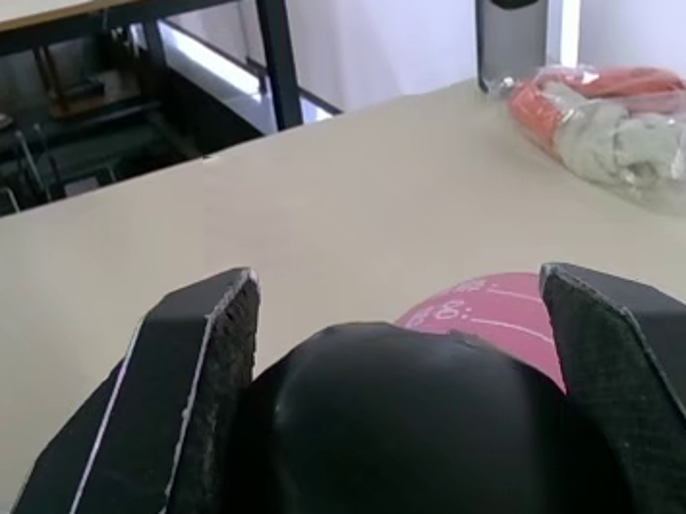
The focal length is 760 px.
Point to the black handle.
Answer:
(414, 503)

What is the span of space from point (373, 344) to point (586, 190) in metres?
0.682

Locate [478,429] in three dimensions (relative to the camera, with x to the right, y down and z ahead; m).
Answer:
(0.013, 0.016, 0.071)

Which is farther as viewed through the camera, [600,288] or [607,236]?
[607,236]

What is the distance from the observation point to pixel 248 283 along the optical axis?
0.090 metres

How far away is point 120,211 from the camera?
805 mm

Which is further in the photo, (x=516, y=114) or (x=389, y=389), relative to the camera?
(x=516, y=114)

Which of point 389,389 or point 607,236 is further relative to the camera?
point 607,236

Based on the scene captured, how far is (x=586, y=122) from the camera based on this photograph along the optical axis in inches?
28.37

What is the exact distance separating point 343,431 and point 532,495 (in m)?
0.018

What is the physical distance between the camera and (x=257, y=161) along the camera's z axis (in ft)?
2.846

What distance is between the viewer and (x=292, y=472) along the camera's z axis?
0.224 ft

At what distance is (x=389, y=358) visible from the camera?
79mm

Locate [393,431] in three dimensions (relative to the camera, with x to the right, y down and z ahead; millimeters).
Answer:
(5, 16, 70)

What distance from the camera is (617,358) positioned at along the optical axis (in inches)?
2.94

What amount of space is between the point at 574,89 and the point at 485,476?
0.782 metres

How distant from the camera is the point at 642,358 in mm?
69

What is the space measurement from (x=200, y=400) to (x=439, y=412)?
0.074ft
